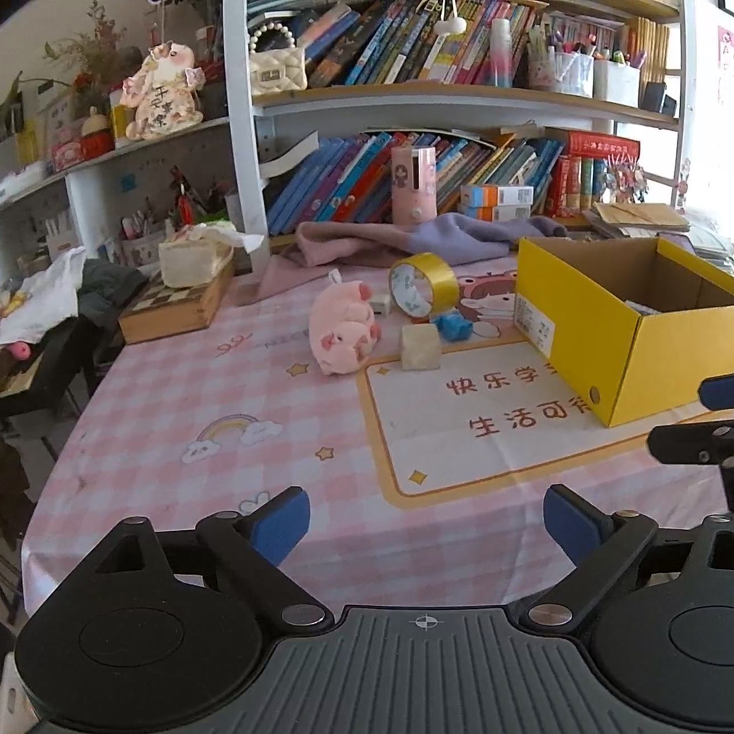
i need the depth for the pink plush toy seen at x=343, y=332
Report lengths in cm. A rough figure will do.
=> Seen from the camera, the pink plush toy seen at x=343, y=332 lies at a depth of 43 centimeters.
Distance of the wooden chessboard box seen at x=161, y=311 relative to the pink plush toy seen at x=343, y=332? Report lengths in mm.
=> The pink plush toy seen at x=343, y=332 and the wooden chessboard box seen at x=161, y=311 are 318 millimeters apart.
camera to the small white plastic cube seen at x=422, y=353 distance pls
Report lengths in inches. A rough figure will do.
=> In this image, the depth of the small white plastic cube seen at x=422, y=353 is roughly 18 inches.
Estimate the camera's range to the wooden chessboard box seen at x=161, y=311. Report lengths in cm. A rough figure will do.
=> The depth of the wooden chessboard box seen at x=161, y=311 is 52 centimeters.
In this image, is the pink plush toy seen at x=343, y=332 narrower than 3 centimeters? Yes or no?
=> No
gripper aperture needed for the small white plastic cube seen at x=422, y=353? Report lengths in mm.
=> The true width of the small white plastic cube seen at x=422, y=353 is 42 millimeters.
